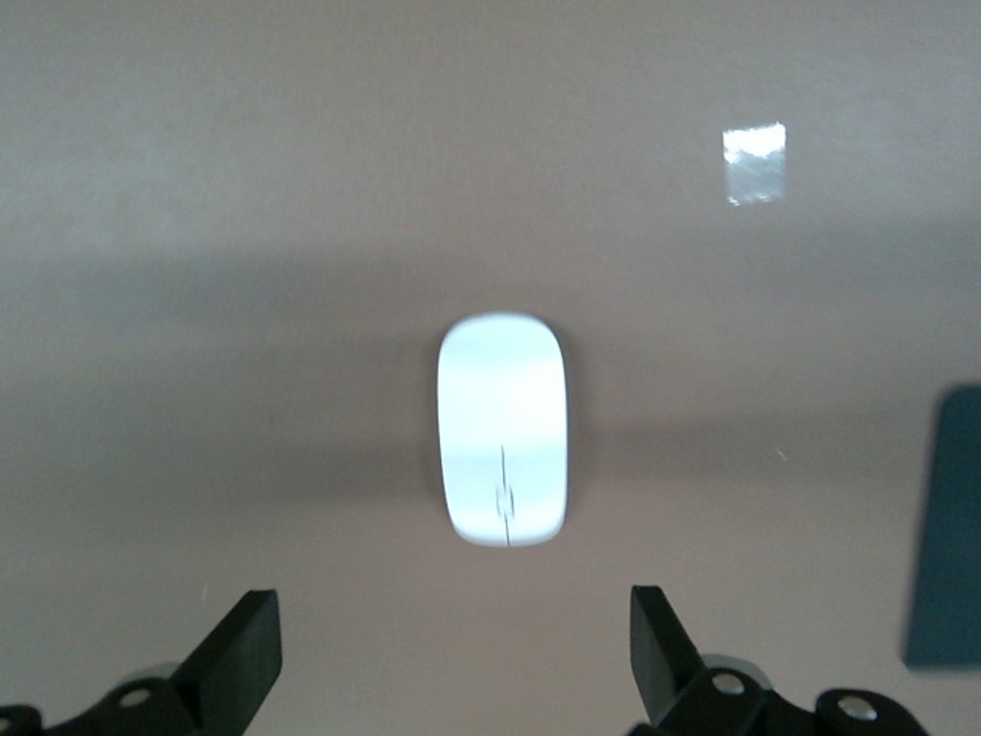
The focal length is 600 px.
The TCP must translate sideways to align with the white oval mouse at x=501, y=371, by 13 millimeters to the right.
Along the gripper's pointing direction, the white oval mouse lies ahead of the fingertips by 113 millimeters.
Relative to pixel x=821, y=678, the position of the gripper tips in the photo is higher.
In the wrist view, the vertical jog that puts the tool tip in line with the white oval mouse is 54 millimeters up.
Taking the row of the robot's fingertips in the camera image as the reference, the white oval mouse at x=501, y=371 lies above it.
